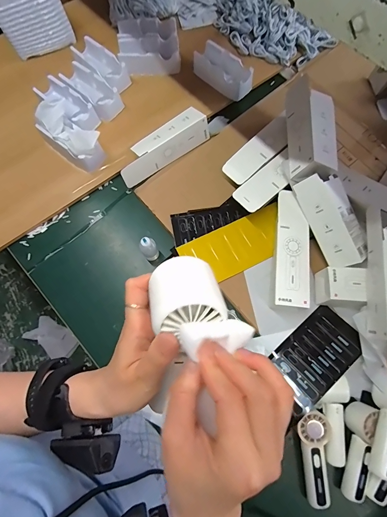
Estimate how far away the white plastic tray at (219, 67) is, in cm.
77.9
